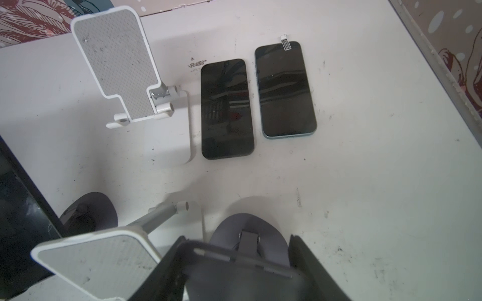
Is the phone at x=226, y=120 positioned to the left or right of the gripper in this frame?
left
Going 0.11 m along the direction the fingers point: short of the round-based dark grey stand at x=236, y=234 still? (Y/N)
N
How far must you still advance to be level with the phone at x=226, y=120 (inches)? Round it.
7 in
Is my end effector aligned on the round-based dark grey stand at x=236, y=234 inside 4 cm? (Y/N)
N
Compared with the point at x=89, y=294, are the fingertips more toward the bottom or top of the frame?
top
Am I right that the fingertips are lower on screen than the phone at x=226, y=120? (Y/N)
Y
